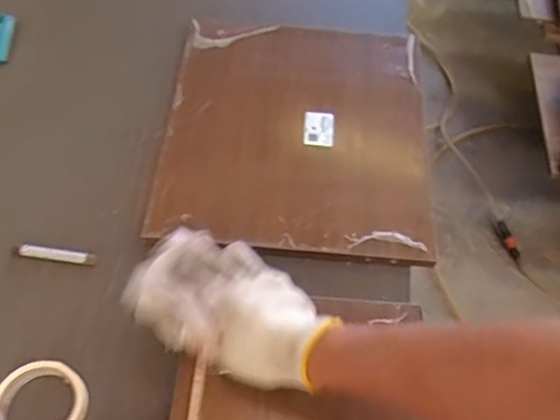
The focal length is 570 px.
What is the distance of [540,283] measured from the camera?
141.7 centimetres

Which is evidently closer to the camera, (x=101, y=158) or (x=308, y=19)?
(x=101, y=158)

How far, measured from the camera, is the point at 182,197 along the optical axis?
733mm

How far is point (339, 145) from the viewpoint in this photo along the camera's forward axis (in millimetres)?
793

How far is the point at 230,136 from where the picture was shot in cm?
78.0

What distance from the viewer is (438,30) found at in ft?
5.872

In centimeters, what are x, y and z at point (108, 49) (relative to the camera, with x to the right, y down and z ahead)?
(-26.8, -25.0, 88.7)

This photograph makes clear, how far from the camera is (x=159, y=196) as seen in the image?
0.734m

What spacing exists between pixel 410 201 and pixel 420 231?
4.9cm

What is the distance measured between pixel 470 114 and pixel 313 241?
1358mm

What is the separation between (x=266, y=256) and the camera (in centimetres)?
70.3

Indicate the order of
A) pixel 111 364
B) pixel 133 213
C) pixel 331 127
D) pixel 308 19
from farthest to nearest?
1. pixel 308 19
2. pixel 331 127
3. pixel 133 213
4. pixel 111 364

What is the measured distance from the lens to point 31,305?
0.673 m

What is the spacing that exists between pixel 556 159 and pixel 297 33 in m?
0.664

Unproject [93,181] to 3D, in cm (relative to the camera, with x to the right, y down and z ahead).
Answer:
(-24.3, -3.7, 74.2)

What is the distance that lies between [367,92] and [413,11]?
116.5 cm

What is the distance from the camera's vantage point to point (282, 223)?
72.0 cm

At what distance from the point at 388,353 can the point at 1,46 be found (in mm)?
753

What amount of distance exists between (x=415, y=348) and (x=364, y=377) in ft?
0.194

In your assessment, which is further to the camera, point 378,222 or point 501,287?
point 501,287

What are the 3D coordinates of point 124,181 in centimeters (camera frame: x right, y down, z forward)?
(-20.3, -3.7, 74.2)

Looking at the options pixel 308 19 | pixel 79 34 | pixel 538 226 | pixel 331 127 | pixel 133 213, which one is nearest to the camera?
pixel 133 213
